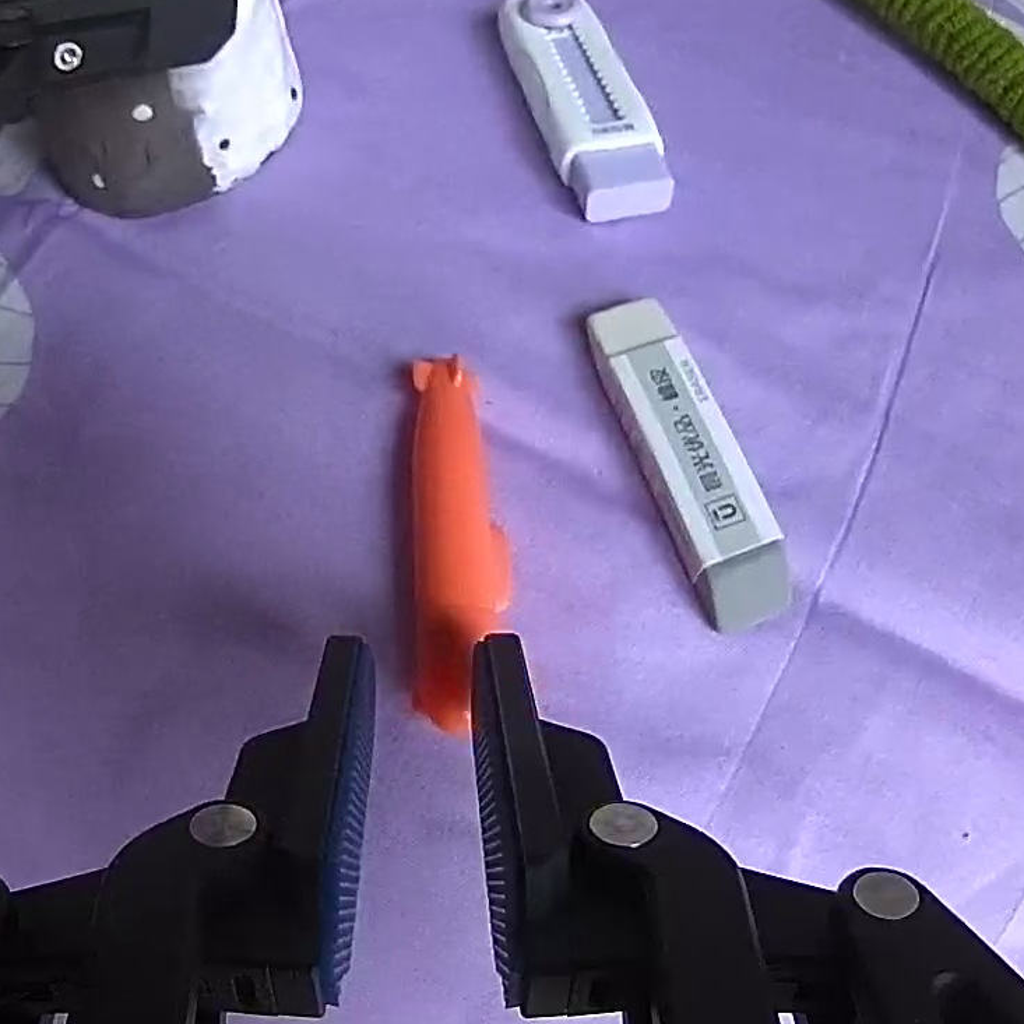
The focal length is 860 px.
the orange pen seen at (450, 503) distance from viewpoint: 15 cm
